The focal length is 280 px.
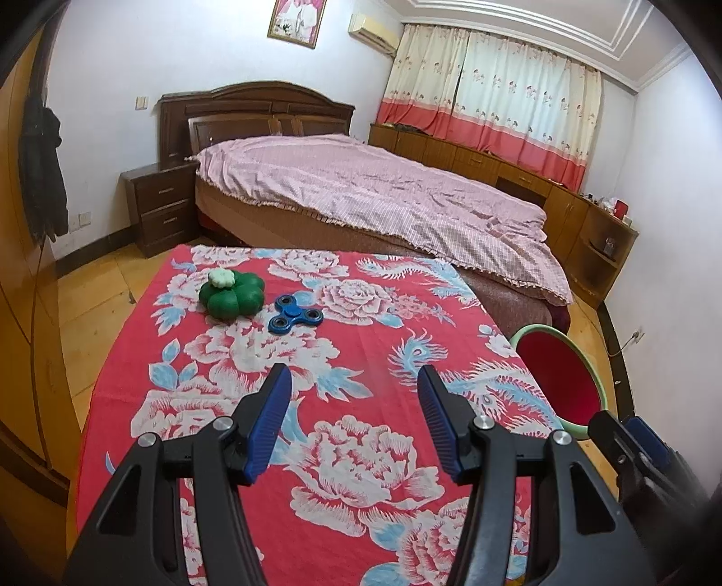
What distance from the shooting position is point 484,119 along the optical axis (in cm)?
249.9

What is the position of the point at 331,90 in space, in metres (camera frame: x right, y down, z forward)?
(-0.261, -2.119, 2.235)

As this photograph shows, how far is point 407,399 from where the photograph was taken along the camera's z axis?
0.282 m

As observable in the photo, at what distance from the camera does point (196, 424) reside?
0.695 ft

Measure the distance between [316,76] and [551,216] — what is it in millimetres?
2702

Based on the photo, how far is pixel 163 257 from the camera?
1.338m

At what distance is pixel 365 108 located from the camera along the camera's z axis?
2782 mm

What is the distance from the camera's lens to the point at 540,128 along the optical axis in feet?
7.144

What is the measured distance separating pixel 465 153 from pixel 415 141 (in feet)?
2.024

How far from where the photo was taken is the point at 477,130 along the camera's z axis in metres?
2.605

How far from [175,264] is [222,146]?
1488mm

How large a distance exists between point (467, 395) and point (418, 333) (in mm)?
112

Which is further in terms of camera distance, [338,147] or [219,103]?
[338,147]

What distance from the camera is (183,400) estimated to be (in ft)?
0.747

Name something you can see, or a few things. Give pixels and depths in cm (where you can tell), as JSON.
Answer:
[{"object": "dark nightstand", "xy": [158, 208], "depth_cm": 122.6}, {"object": "red flowered cloth", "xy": [361, 361], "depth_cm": 31.7}, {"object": "pink cover", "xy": [384, 194]}, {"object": "blue fidget spinner", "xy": [294, 314], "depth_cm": 34.8}]

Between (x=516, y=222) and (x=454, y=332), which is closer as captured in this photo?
(x=454, y=332)

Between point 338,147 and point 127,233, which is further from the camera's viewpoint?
point 338,147

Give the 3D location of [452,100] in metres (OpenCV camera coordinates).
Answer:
(1.129, -2.361, 2.542)
